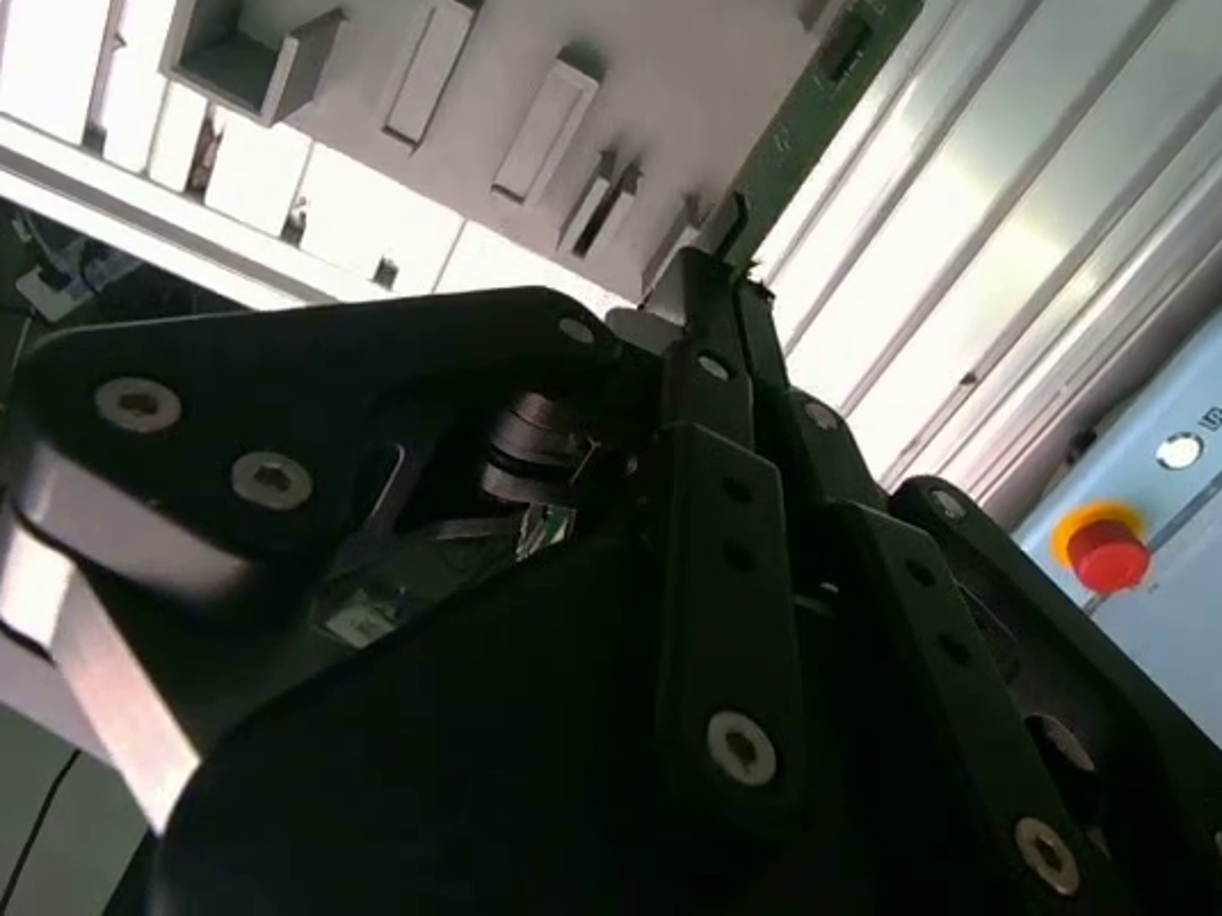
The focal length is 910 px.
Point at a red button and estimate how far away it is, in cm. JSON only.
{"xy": [1108, 556], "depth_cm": 36.0}
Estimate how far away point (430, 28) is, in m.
0.305
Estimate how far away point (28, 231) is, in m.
1.258
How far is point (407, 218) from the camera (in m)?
0.360
